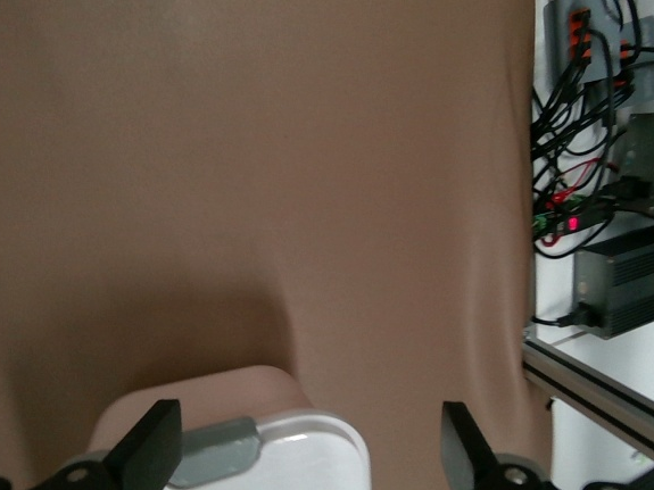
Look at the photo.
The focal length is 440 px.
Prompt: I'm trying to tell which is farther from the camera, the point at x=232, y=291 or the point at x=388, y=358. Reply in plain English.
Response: The more distant is the point at x=388, y=358.

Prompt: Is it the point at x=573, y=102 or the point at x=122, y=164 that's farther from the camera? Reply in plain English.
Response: The point at x=573, y=102 lies farther out.

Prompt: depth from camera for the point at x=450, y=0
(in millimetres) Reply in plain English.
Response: Somewhere near 448 mm.

